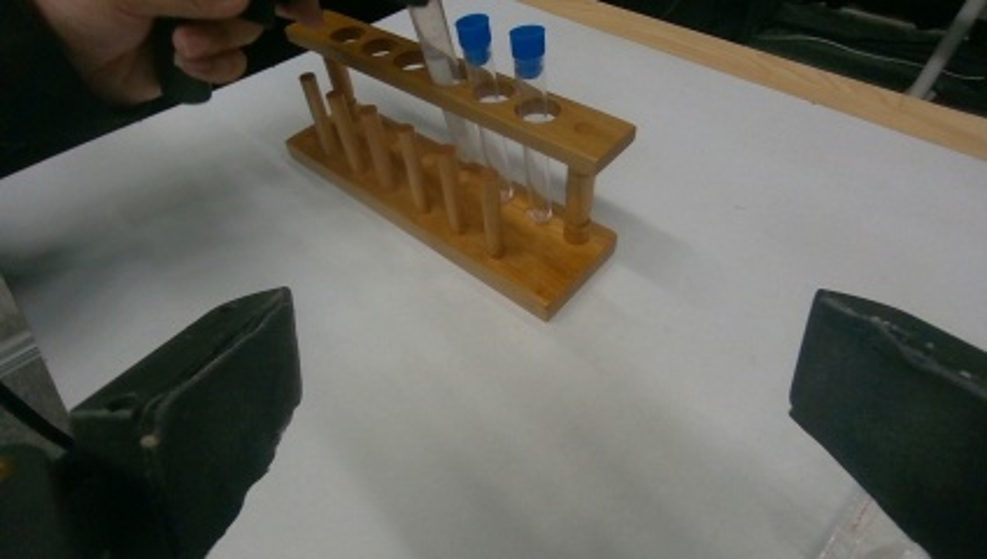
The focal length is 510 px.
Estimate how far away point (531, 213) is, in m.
0.299
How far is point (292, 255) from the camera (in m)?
0.313
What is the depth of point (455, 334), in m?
0.268
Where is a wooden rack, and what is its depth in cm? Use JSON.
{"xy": [522, 248], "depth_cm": 28.6}
